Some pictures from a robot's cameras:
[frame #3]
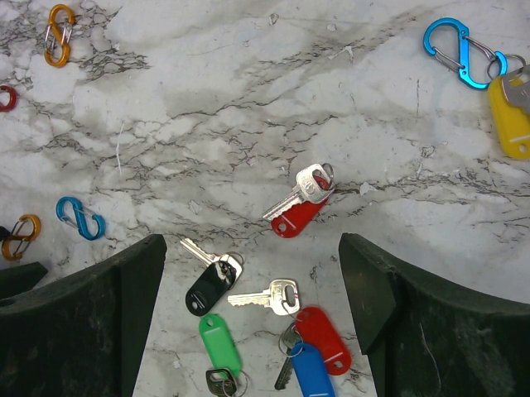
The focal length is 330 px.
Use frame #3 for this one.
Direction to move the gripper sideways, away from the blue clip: right.
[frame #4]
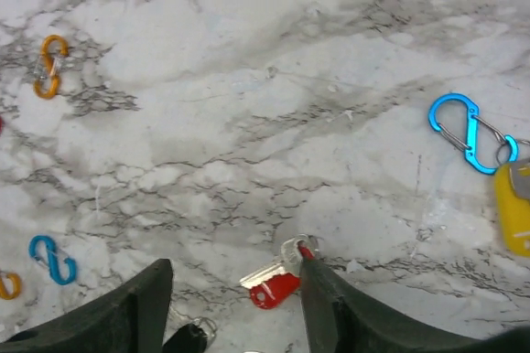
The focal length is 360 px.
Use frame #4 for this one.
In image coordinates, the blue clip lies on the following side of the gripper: right.
